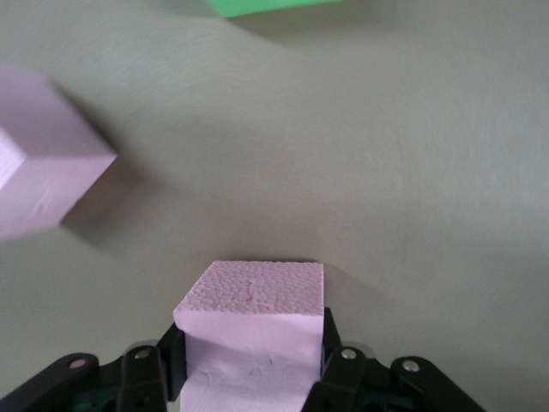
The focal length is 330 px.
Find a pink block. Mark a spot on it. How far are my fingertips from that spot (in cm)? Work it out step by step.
Where the fingertips would meet: pixel (256, 335), depth ≈ 16.4 cm
Pink block: pixel (250, 318), depth ≈ 12.6 cm
Forward = object depth − fingertip depth = 12.6 − 16.4 = -3.8 cm
Right of the fingertips ≈ 0.0 cm
Down from the fingertips ≈ -2.1 cm
Total distance = √(forward² + right² + down²) = √((-3.8)² + 0.0² + (-2.1)²) = 4.3 cm
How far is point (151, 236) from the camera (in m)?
0.191
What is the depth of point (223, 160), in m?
0.178
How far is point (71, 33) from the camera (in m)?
0.177
